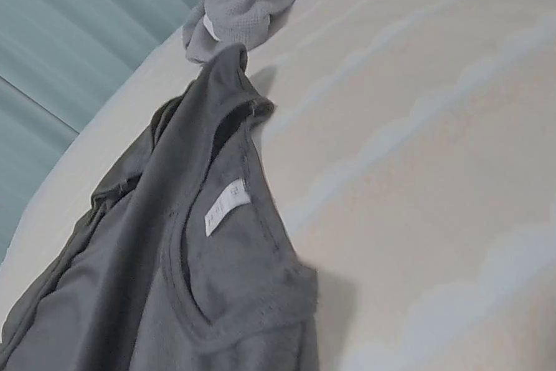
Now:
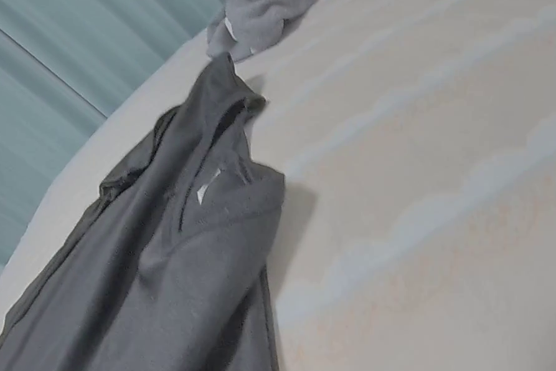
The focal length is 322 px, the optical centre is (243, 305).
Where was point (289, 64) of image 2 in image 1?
[291, 61]
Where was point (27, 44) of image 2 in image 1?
out of view
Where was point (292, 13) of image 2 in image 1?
[278, 8]
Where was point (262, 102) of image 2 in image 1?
[269, 106]
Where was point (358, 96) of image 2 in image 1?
[390, 98]
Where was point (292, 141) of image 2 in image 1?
[318, 154]
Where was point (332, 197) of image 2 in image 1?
[392, 224]
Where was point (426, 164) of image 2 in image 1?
[500, 185]
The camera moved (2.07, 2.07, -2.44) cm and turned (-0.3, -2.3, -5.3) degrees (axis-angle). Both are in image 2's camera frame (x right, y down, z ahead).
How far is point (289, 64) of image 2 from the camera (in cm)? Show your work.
In image 1: (291, 61)
Lens distortion: too large to triangulate
Depth: about 22.6 cm
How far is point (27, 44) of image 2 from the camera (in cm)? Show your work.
In image 1: out of view, so can't triangulate
Depth: about 105.7 cm
